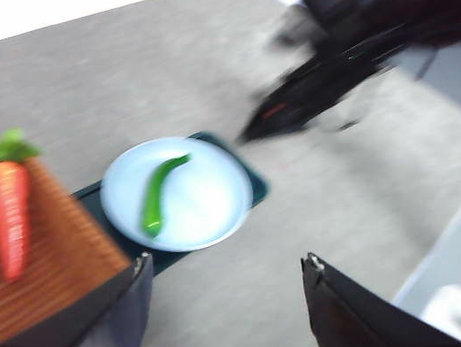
How far should I advance the hand so its fingertips are level with the wicker basket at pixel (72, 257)? Round it.

30 centimetres

How should I move, left or right, to get my gripper in line with the pepper at pixel (153, 223)?

left

How far to go forward till I'm level with the pepper at pixel (153, 223)? Round it.

36 centimetres

If I wanted my jaws lined up with the wicker basket, how far would I slide sideways? Round it.

left by 19 centimetres

